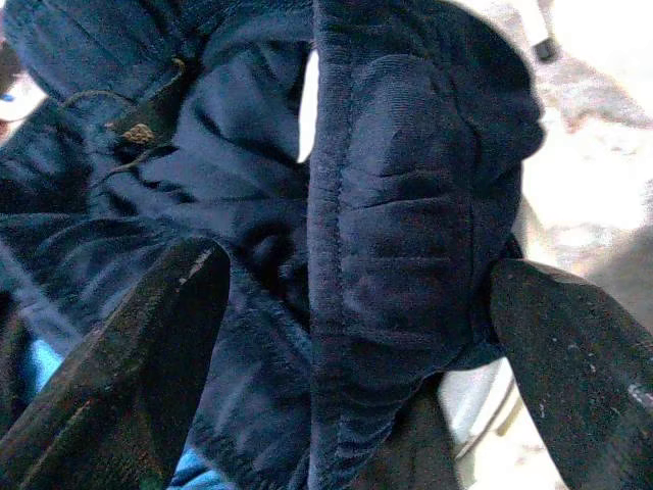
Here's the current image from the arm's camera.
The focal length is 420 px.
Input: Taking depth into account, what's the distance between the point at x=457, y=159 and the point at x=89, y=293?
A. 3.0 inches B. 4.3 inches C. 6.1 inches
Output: B
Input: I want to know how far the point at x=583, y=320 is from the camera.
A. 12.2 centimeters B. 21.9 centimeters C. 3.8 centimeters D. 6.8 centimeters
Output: D
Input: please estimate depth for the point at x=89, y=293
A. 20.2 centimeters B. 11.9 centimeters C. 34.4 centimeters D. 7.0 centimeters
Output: B
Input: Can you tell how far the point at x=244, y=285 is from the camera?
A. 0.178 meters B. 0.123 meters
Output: B
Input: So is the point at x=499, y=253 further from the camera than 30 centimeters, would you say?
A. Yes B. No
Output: B
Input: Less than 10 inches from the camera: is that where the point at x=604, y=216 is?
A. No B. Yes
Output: A
